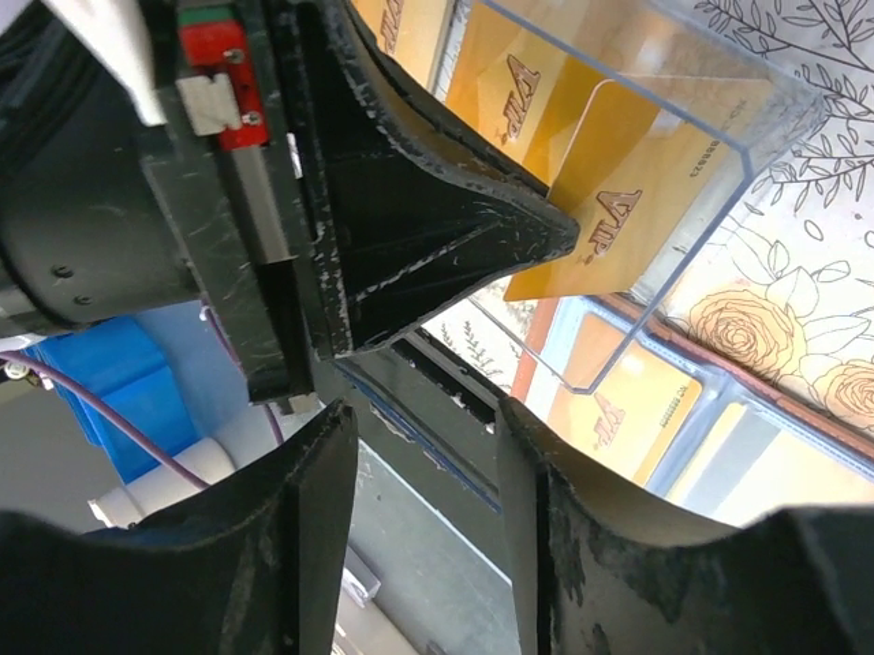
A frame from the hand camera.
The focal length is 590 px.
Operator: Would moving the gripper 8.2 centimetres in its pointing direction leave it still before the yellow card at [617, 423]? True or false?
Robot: False
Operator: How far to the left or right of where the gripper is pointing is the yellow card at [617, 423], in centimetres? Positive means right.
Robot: 8.4
